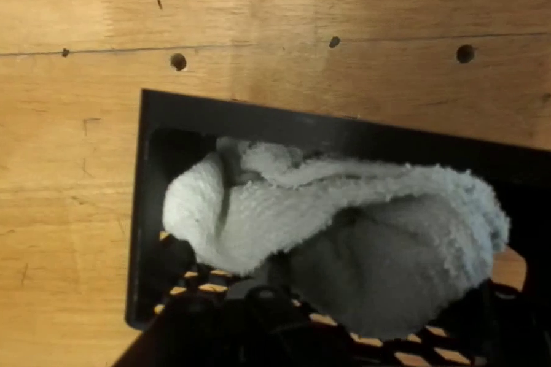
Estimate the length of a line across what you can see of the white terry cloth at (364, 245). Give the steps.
True size ≈ 10.0 cm
Edges: (163, 219), (492, 262)
Size in the image = √((492 - 163)² + (262 - 219)²) = 332 px
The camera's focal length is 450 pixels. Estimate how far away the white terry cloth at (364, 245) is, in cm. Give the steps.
Depth = focal length · true size / size in the image = 450 · 10.0 / 332 = 13.6 cm
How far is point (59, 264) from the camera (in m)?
0.30
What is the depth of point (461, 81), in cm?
24.5
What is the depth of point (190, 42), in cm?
25.9
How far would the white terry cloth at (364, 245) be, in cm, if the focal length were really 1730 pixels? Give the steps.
Depth = focal length · true size / size in the image = 1730 · 10.0 / 332 = 52.1 cm
